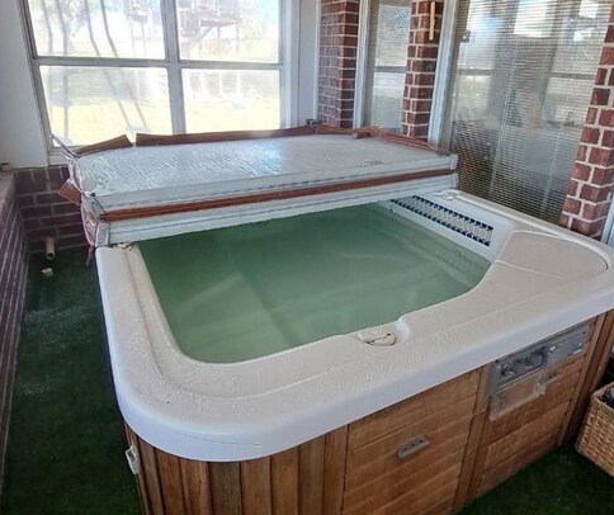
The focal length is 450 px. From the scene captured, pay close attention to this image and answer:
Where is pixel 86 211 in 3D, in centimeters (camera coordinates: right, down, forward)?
(-67, -14, 142)

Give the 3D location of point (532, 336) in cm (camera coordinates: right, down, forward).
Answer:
(58, 20, 113)

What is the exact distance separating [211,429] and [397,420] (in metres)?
0.44

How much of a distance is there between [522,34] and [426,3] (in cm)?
58

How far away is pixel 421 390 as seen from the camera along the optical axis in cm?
99

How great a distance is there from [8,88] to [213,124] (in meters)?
1.24

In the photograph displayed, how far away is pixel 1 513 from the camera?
1.47 m

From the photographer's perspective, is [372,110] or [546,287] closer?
[546,287]

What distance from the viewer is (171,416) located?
2.66ft

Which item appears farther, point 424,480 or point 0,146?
point 0,146

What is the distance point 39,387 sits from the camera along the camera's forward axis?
1.97 m

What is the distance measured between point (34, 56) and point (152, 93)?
680 mm

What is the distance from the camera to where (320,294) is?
1.67m

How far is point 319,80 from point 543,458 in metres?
2.90

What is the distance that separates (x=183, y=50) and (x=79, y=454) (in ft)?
8.30

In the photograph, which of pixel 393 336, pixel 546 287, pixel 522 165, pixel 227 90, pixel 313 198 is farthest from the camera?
pixel 227 90

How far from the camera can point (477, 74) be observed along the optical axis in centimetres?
223

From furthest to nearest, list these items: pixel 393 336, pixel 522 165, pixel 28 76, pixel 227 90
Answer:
pixel 227 90 > pixel 28 76 > pixel 522 165 > pixel 393 336

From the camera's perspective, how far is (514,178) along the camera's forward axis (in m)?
2.12

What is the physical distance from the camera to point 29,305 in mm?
2513

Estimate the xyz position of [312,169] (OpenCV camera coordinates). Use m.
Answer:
(0.02, -0.33, 1.69)

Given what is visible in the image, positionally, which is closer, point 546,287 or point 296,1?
point 546,287

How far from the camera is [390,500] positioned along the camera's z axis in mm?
1174
